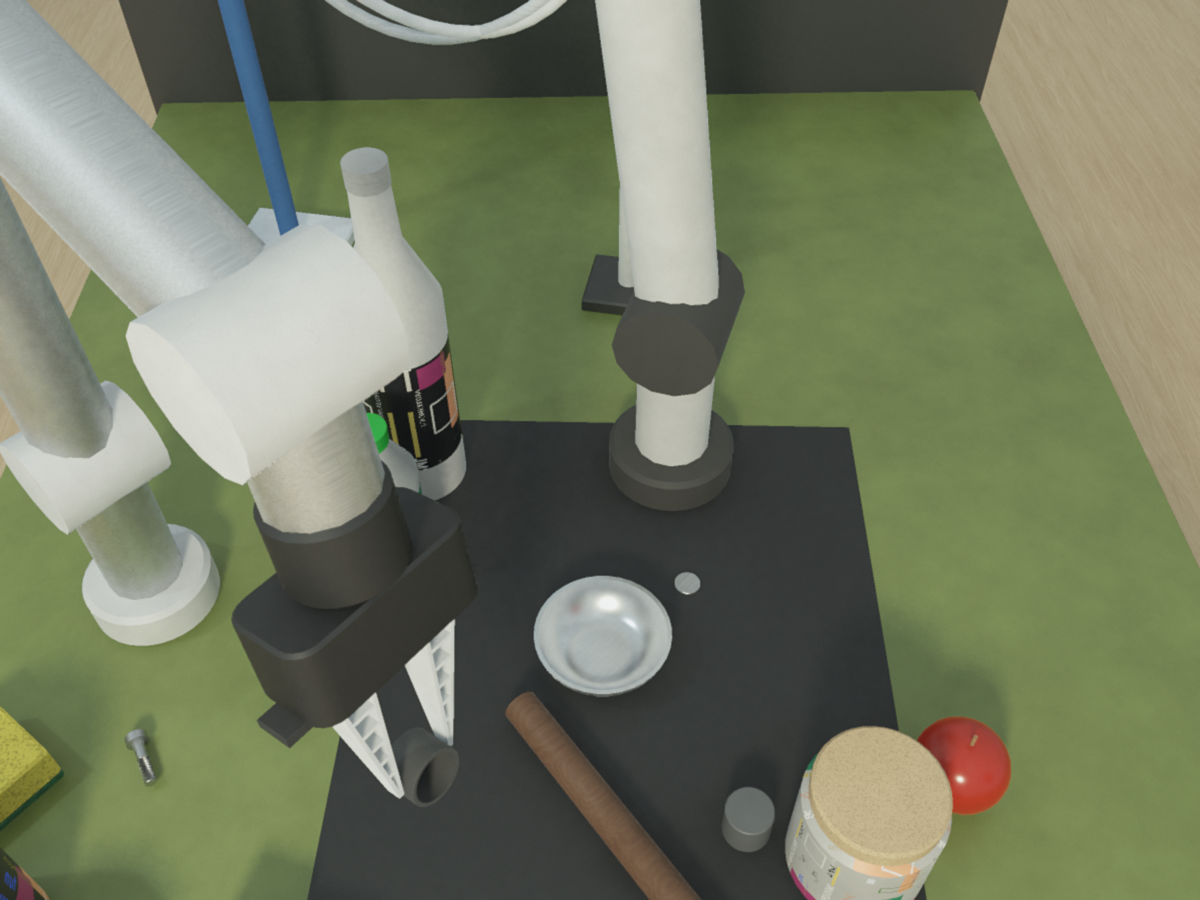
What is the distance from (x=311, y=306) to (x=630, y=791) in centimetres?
46.3

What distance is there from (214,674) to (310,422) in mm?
466

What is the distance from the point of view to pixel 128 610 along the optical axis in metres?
0.806

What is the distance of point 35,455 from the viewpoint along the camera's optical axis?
2.270 feet

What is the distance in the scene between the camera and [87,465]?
2.309ft

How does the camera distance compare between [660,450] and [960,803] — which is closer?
[960,803]

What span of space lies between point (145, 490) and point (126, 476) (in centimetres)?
4.3

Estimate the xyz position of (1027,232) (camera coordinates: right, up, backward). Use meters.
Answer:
(0.442, 0.225, -1.156)

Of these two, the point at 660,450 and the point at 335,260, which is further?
the point at 660,450

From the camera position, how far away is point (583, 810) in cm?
72.3

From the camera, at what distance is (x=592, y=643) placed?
0.822m

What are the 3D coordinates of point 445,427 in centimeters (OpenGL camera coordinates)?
(-12.0, 1.8, -87.0)

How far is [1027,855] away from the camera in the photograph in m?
0.721

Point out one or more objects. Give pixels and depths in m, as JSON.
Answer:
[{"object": "bolt", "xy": [141, 754], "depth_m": 0.757}, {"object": "bottle", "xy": [421, 310], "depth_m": 0.781}]

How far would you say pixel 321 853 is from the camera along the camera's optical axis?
2.368 ft

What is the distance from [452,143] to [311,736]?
73.3 centimetres

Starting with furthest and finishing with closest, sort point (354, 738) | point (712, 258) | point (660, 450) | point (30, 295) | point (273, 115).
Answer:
point (273, 115) → point (660, 450) → point (712, 258) → point (30, 295) → point (354, 738)

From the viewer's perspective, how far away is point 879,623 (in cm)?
83.8
